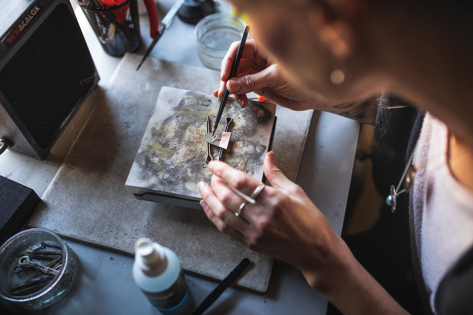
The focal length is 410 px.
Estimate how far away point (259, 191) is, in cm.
36.8
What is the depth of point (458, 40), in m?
0.244
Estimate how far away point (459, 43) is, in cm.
24.4
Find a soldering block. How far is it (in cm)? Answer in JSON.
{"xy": [188, 146], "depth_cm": 45.3}
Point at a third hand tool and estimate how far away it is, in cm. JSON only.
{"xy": [229, 77], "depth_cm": 47.3}
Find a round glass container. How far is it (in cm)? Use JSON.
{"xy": [217, 37], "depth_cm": 60.3}
